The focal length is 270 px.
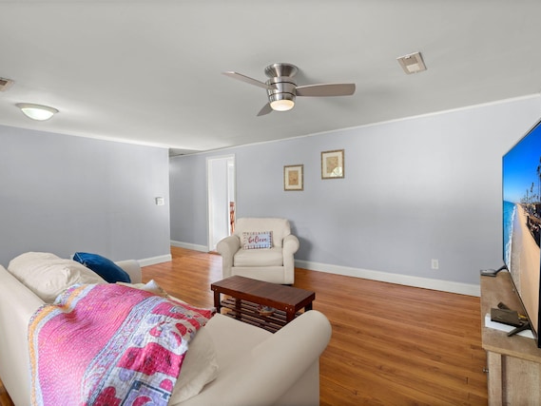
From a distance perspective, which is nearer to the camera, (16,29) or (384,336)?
(16,29)

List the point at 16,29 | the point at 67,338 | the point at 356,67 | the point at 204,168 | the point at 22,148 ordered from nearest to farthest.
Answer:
the point at 67,338
the point at 16,29
the point at 356,67
the point at 22,148
the point at 204,168

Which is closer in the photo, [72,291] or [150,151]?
[72,291]

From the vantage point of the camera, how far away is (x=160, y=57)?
193 centimetres

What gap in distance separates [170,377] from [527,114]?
12.5 ft

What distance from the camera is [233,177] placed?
19.0 feet

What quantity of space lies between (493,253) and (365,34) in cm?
280

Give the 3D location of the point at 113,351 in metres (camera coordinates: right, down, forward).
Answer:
(-0.44, 0.42, 0.79)

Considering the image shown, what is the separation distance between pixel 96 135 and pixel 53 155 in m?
0.62

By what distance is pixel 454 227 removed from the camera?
125 inches

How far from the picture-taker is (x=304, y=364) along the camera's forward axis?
3.55 feet

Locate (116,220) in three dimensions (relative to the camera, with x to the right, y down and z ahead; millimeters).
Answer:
(-2562, 285, 4671)

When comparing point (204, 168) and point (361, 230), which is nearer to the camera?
point (361, 230)

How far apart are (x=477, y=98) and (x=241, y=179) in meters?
3.81

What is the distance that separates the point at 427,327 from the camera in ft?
7.98

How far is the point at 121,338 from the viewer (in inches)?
32.6

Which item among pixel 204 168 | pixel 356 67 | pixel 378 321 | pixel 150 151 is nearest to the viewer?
pixel 356 67

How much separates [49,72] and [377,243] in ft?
12.8

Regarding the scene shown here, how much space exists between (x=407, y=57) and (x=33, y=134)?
464 cm

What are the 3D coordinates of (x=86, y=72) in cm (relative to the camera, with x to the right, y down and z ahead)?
(-141, -100, 215)

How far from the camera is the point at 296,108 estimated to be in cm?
309

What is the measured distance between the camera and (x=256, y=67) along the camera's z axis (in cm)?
206

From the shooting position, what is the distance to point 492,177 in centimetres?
292
